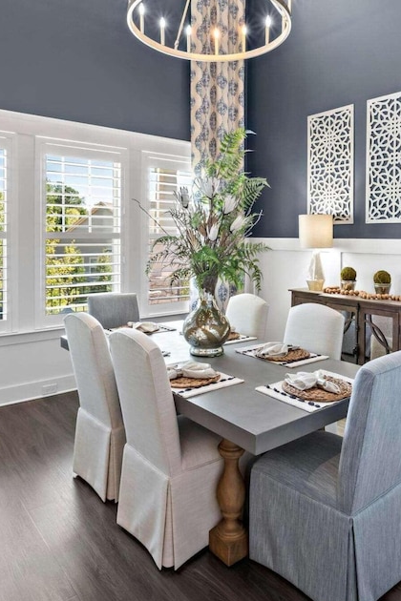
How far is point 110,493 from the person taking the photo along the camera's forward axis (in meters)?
2.59

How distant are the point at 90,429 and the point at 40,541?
55 centimetres

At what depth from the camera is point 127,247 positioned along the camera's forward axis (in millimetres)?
4639

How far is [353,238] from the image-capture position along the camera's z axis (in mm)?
4287

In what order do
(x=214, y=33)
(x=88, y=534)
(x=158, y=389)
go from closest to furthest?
1. (x=158, y=389)
2. (x=88, y=534)
3. (x=214, y=33)

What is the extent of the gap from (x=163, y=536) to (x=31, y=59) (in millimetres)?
3744

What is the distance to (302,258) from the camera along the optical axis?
4.89 metres

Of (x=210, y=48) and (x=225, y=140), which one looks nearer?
(x=225, y=140)

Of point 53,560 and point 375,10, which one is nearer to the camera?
point 53,560

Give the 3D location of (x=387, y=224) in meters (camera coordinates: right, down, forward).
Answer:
(1.62, -0.66, 4.00)

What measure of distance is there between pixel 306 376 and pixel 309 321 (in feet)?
2.57

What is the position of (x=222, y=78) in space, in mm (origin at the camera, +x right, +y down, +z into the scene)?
(242, -2403, 4967)

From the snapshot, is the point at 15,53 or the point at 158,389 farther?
the point at 15,53

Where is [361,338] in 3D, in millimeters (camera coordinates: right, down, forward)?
(1286, 294, 3767)

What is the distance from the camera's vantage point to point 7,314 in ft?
13.3

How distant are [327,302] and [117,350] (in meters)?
2.39

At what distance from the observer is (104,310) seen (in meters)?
3.60

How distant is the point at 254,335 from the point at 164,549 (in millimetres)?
1583

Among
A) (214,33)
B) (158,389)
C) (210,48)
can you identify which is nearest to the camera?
(158,389)

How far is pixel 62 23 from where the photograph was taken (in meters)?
4.07

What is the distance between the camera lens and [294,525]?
6.14 feet

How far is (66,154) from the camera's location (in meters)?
4.19

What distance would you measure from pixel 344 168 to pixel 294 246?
975mm
